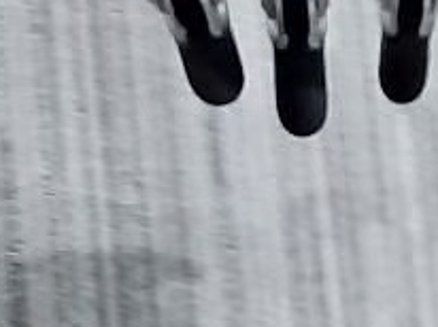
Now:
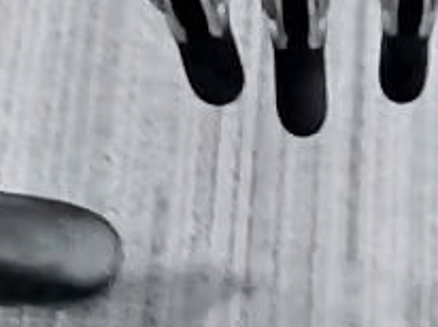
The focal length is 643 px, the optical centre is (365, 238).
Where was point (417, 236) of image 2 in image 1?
[287, 148]
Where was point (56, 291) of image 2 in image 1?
out of view
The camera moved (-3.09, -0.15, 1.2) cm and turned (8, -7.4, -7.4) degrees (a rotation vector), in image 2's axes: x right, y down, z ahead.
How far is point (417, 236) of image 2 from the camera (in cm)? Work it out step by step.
In image 1: (287, 148)
Lens distortion: small
Corrected for the turn = (287, 148) rotated by (-8, 7.4, 7.4) degrees = (377, 235)
Shift in x = 377 - 417 = -40 px
Pixels from centre = 377 - 365 = 12 px
Depth = (focal length * move right - pixels from centre * move ahead) / shift = (643 * (-3.09) - 12 * 1.2) / (-40) = (-1986.87 - 14.4) / (-40) = -2001.27 / (-40) = 50.0 cm
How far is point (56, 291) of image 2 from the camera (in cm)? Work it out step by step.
In image 1: out of view, so can't triangulate
Depth by eye ≈ 38.0 cm
